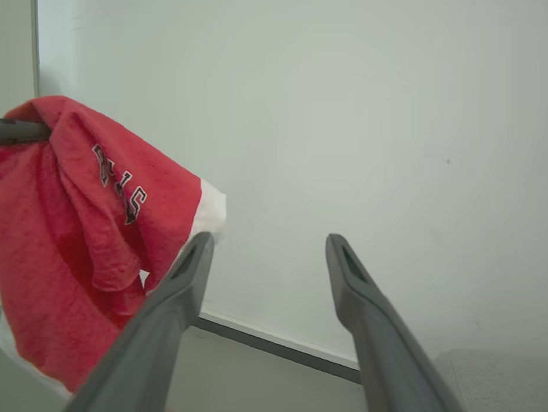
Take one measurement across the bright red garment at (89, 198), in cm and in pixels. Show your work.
Actual size ~ 13.1 cm
Opposite edges: (1, 297), (142, 140)
Apparent size = sqrt((142 - 1)**2 + (297 - 140)**2) = 211 px
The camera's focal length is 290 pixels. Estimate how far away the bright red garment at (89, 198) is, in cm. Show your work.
Distance = focal length * actual size / apparent size = 290 * 13.1 / 211 = 18.0 cm
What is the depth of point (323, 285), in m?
0.728
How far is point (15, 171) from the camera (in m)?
0.170
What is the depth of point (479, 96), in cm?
51.9
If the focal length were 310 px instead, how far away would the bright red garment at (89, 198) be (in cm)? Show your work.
Distance = focal length * actual size / apparent size = 310 * 13.1 / 211 = 19.2 cm
